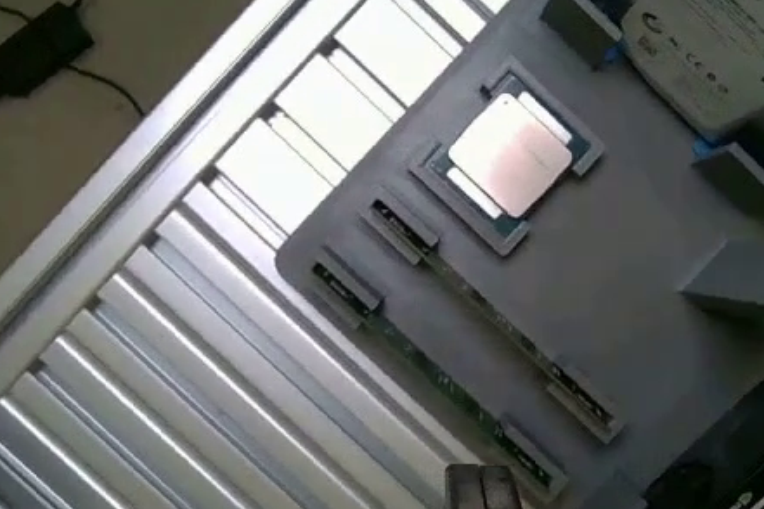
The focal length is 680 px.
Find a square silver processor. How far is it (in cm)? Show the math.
Position in the image: (506, 153)
Opposite edges: (478, 115), (550, 188)
Span in pixels = √((550 - 478)² + (188 - 115)²) = 103 px
Real span ≈ 4.3 cm
Distance from the camera = focal length · real span / span in pixels = 680 · 4.3 / 103 = 28.4 cm
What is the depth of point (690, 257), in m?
0.30
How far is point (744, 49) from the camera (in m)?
0.23
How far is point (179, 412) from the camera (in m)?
0.32
